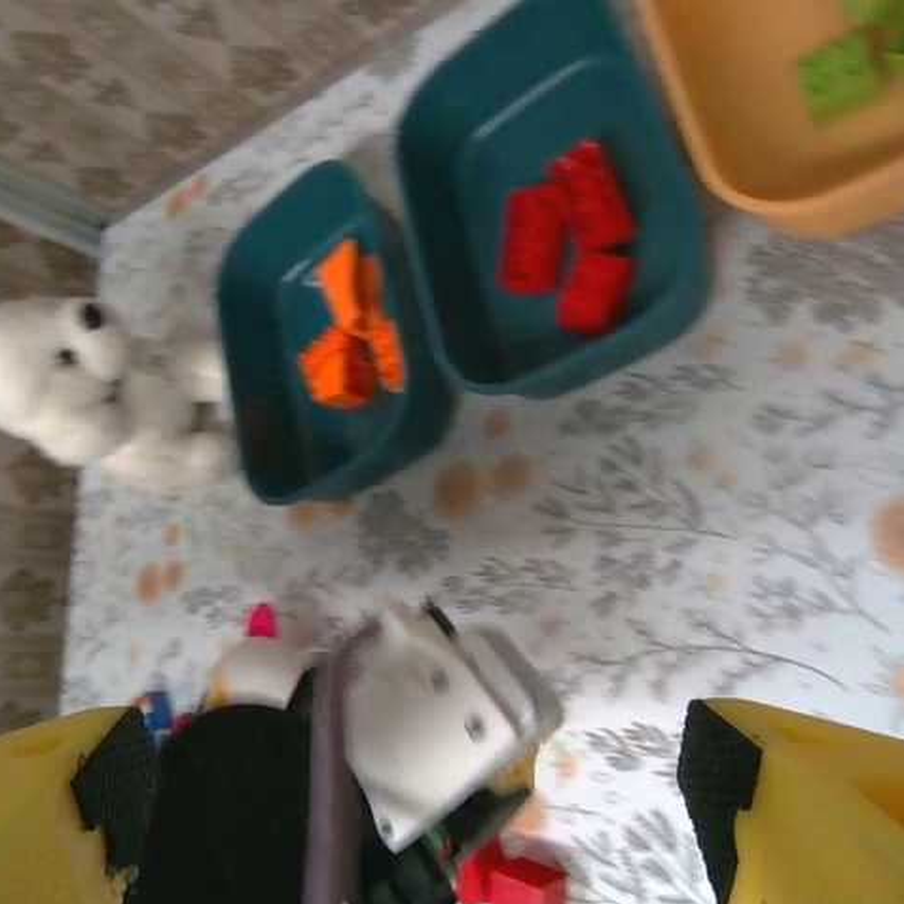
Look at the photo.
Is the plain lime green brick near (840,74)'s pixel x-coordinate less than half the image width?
no

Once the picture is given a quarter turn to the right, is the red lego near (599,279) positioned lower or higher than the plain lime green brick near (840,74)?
higher

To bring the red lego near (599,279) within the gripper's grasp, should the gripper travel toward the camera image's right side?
yes

